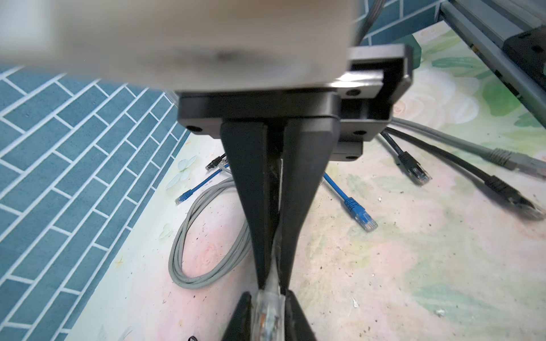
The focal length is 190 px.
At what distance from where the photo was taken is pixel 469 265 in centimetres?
16.4

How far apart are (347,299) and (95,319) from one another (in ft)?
1.521

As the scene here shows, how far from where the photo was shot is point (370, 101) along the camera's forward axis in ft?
0.295

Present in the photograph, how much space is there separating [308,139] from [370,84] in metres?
0.032

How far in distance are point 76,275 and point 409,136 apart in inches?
26.67

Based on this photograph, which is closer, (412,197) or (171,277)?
(412,197)

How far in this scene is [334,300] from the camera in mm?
196

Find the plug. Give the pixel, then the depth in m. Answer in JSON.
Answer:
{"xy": [267, 315], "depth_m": 0.079}

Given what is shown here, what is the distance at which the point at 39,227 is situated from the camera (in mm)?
380

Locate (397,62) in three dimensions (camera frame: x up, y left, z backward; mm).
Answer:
(44, -50, -73)

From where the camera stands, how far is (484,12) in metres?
0.322

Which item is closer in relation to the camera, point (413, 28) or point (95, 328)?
point (95, 328)

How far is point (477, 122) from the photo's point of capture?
0.749 ft

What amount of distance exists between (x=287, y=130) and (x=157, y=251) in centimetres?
41.3

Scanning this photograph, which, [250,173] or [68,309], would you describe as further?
[68,309]

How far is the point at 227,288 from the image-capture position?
0.264m

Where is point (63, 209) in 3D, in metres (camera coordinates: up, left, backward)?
(-0.045, 0.437, -0.413)

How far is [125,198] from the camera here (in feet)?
1.708
